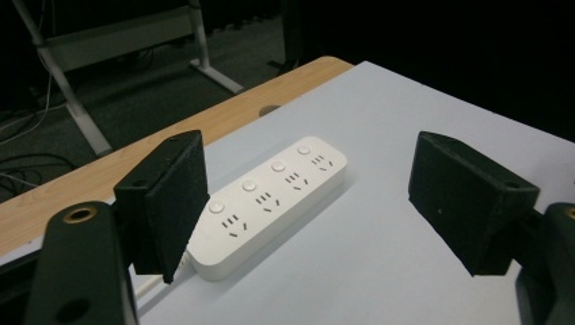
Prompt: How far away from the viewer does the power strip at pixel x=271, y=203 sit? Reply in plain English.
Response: The depth of the power strip at pixel x=271, y=203 is 30.0 centimeters.

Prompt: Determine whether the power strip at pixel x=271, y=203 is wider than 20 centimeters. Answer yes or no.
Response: No.

